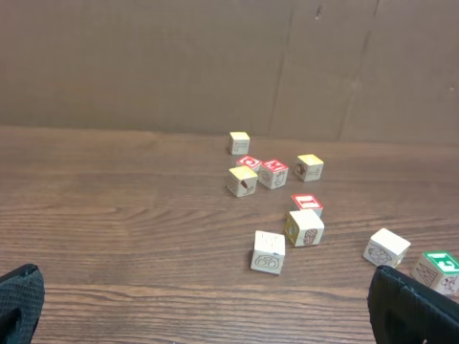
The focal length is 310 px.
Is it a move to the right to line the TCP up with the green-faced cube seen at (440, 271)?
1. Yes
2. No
1. Yes
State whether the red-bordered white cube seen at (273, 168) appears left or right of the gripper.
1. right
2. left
1. right
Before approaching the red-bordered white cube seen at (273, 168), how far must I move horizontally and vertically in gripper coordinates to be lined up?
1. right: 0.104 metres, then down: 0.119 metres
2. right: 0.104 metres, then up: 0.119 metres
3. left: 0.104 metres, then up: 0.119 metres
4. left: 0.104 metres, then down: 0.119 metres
1. right: 0.104 metres, then down: 0.119 metres
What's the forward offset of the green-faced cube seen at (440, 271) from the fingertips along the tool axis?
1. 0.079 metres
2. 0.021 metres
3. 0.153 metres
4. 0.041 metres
3. 0.153 metres
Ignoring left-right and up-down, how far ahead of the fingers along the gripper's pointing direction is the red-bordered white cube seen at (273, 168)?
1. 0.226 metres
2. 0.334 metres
2. 0.334 metres
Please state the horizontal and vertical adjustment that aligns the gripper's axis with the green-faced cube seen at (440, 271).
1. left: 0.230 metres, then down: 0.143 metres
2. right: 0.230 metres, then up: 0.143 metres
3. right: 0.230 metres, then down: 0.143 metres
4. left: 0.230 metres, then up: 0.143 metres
3. right: 0.230 metres, then down: 0.143 metres
